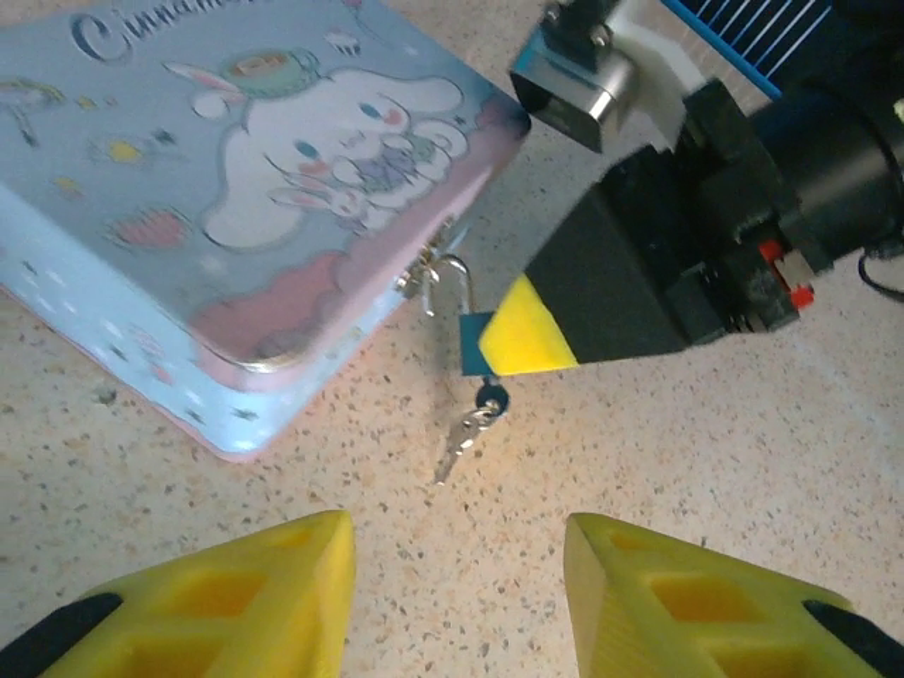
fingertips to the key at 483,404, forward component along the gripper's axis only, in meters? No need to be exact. 0.11 meters.
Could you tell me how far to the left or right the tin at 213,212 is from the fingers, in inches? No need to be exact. Left by 3 inches.
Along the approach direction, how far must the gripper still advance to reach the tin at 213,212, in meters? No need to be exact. 0.08 meters.
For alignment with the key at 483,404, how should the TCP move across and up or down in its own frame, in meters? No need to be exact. Right by 0.01 meters; down by 0.05 meters.
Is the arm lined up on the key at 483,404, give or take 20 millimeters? No.
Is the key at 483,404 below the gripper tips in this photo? No.
